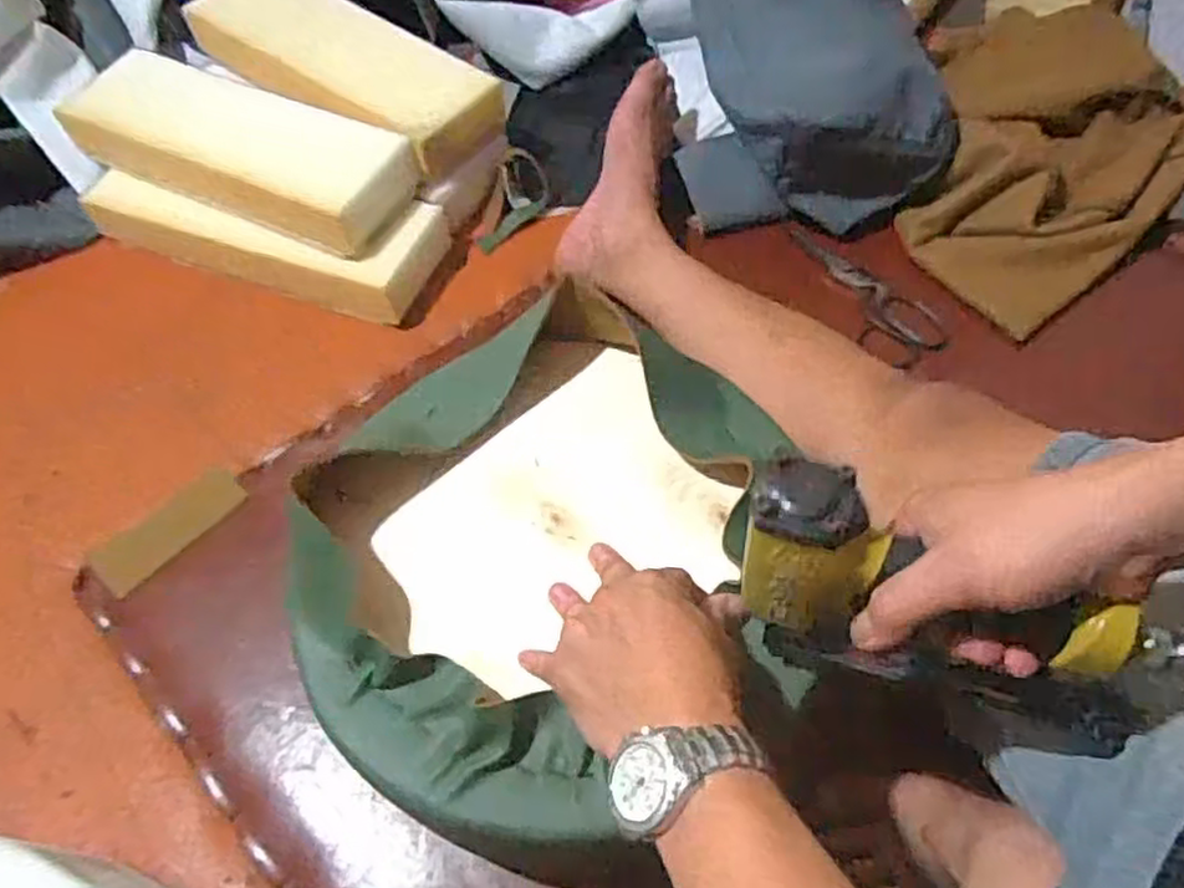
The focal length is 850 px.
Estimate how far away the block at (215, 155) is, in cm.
85.8
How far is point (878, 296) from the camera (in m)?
0.845
